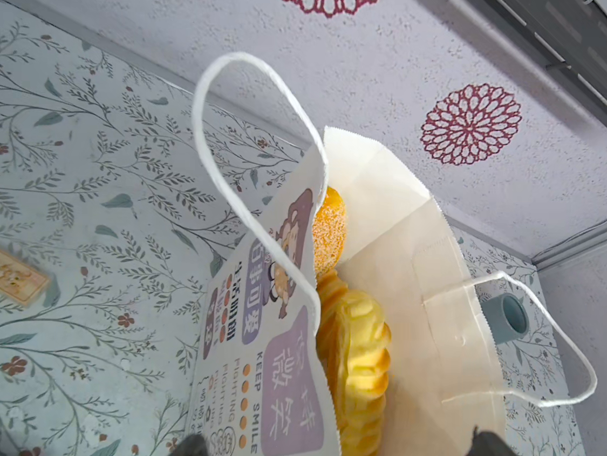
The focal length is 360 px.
Query: Tell me the distance from the viewpoint to point x=186, y=277.
A. 17.7 inches
B. 8.3 inches
Result: A
Query: How far is point x=237, y=173 from me, looking through this camera?
A. 42.7 inches
B. 162.0 inches
C. 21.9 inches
D. 83.2 inches
Result: C
Query: Tell which is farther away: point x=438, y=20 or point x=209, y=367.
A. point x=438, y=20
B. point x=209, y=367
Result: A
Query: Estimate depth: point x=287, y=300.
A. 19.5 inches
B. 9.9 inches
Result: B
Query: Measure how far point x=186, y=277 and point x=237, y=173 are from each other.
A. 11.6 inches
B. 19.8 inches
C. 6.8 inches
D. 4.0 inches
Result: C
